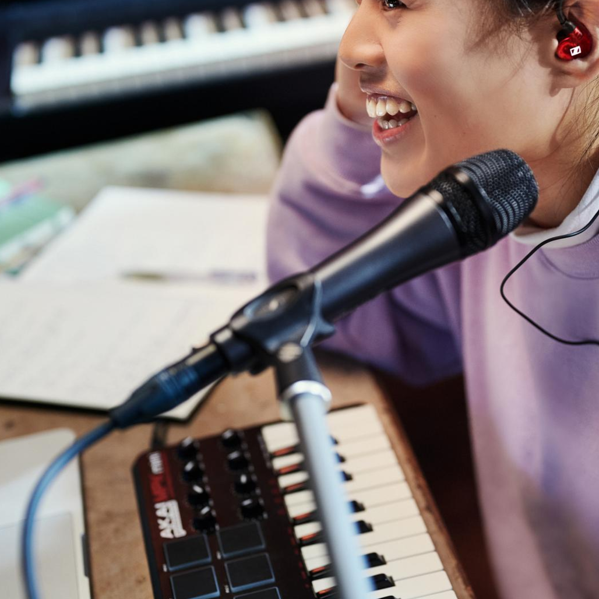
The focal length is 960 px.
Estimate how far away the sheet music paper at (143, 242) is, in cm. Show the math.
Edge pixels: (21, 272), (265, 276)
Real size across the view: about 32.5 cm
Apparent size = sqrt((265 - 21)^2 + (276 - 272)^2) = 244 px
Depth = focal length * real size / apparent size = 960 * 32.5 / 244 = 127.9 cm
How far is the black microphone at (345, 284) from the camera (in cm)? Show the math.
Edge pixels: (108, 416), (535, 184)
Real size across the view: about 27.3 cm
Apparent size = sqrt((535 - 108)^2 + (416 - 184)^2) = 486 px
Depth = focal length * real size / apparent size = 960 * 27.3 / 486 = 53.9 cm
